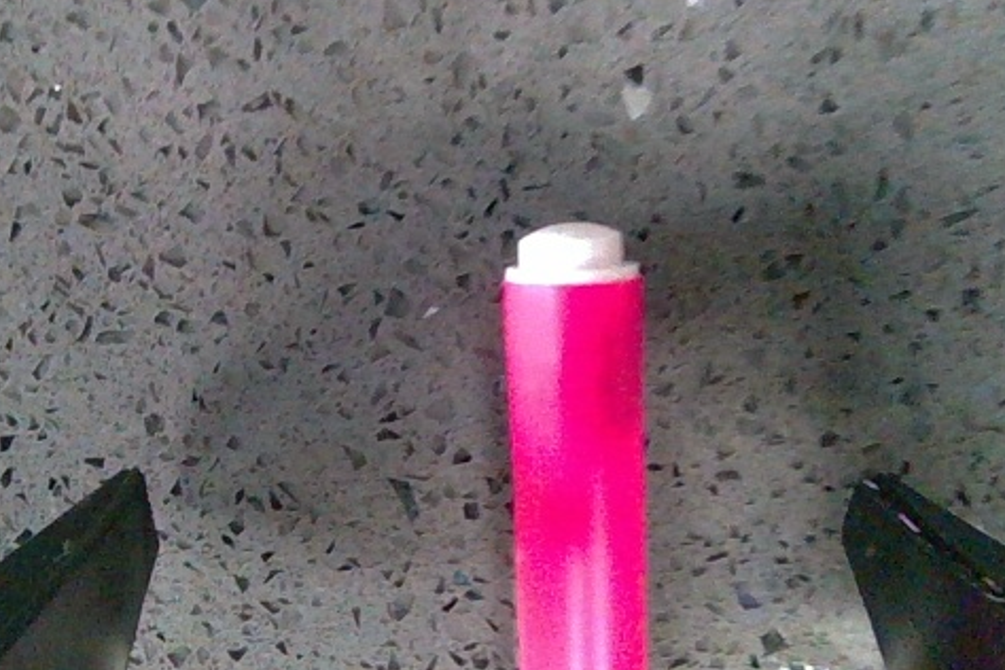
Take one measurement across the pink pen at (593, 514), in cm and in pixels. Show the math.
Actual size ≈ 1.5 cm
Endpoints: (514, 516), (646, 514)
Apparent size = √((646 - 514)² + (516 - 514)²) = 132 px
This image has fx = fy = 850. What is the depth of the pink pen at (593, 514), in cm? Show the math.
Depth = focal length × actual size / apparent size = 850 × 1.5 / 132 = 9.7 cm
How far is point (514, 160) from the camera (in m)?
0.100
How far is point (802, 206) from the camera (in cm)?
9.9
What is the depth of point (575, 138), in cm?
10.0
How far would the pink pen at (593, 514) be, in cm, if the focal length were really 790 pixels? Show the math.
Depth = focal length × actual size / apparent size = 790 × 1.5 / 132 = 9.0 cm
